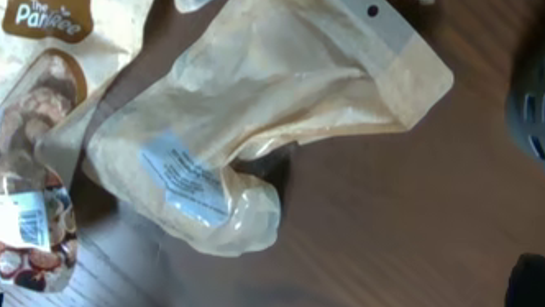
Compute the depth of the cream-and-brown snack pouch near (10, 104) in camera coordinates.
~0.32 m
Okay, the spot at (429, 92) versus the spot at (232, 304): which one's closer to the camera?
the spot at (429, 92)
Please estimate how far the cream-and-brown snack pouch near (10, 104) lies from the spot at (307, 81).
~0.19 m
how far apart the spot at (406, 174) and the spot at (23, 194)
~0.26 m
